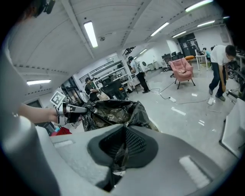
[request] How far is the surface at (88, 57) from me, looking through this camera, in feet? A rough figure will do. Return JSON.
[reply] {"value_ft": 9}
[request] How far is the surface at (164, 51) from me, looking through this camera, in feet? A rough figure will do. Return JSON.
[reply] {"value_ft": 11}
[request] How far is the surface at (88, 89) from me, looking through this camera, in feet? A rough figure will do. Return JSON.
[reply] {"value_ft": 6}
[request] How far is the surface at (162, 77) from me, looking through this camera, in feet? A rough figure will do. Return JSON.
[reply] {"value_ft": 10}
[request] How far is the surface at (155, 73) from me, looking through this camera, in feet? A rough figure will do. Return JSON.
[reply] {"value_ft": 14}
[request] How far is the surface at (155, 79) from me, looking through this camera, in feet? A rough figure will do. Return JSON.
[reply] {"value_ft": 11}
[request] Depth reading at the surface at (73, 72), in feet? A rough figure will do. Return JSON.
[reply] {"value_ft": 9}
